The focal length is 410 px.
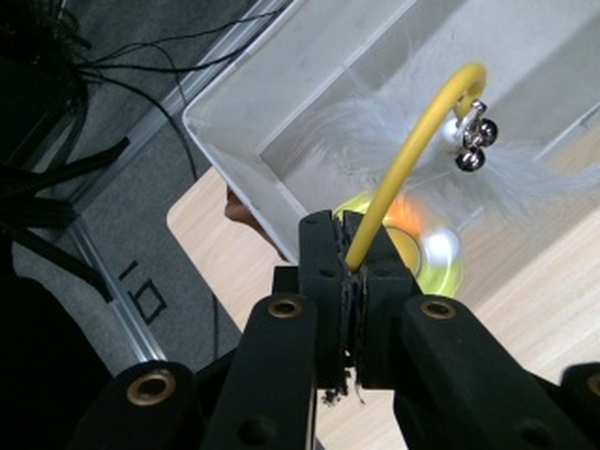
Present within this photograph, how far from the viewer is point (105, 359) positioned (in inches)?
56.71

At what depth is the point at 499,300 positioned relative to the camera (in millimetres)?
495

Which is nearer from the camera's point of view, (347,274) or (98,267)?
(347,274)

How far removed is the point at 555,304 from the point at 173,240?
116.8 centimetres

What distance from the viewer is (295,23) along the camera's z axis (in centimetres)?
44.2

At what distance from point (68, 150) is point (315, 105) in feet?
4.414

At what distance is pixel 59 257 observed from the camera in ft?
4.481

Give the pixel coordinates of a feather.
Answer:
(550,179)

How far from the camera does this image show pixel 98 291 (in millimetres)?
1451

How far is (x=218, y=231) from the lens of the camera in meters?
0.626

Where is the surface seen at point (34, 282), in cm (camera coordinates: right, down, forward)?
(-91.5, 19.7, 139.8)

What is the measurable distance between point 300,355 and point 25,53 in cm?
187.9

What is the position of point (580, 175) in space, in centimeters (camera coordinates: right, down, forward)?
(33.1, -5.9, 47.6)

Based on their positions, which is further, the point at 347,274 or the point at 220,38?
the point at 220,38

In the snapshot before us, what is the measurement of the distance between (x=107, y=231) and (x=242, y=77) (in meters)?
1.225

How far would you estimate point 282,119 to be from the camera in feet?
1.904

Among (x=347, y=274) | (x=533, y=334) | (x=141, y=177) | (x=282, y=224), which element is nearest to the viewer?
(x=347, y=274)

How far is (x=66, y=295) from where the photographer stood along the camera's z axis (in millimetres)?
1511
